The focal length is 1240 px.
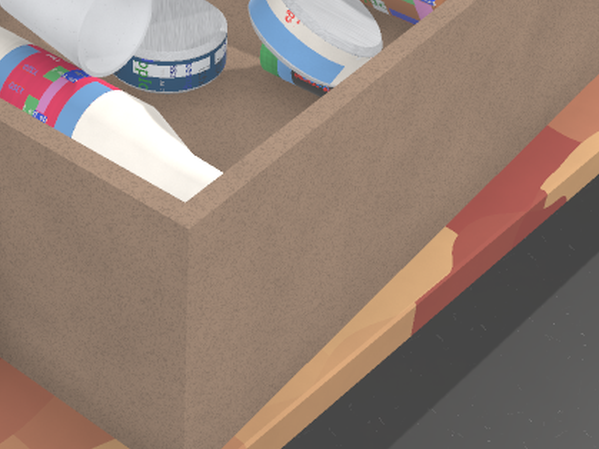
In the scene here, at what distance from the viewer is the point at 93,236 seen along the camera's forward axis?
1.778ft

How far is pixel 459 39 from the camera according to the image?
2.123 feet

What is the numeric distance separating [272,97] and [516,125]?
16.7 cm

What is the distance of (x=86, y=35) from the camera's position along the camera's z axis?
0.785 m

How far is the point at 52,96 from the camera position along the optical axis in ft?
2.424

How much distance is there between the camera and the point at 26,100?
2.442 ft

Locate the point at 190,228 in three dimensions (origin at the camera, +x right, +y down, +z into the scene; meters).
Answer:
(-0.044, 0.001, 0.497)

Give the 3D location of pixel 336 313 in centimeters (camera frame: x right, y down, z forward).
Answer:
(2.0, 4.8, 67.9)

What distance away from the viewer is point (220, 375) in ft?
1.927

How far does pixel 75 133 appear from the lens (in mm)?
728

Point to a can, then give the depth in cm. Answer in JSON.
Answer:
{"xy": [313, 23], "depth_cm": 73.8}

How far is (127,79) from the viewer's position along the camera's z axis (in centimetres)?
83.7
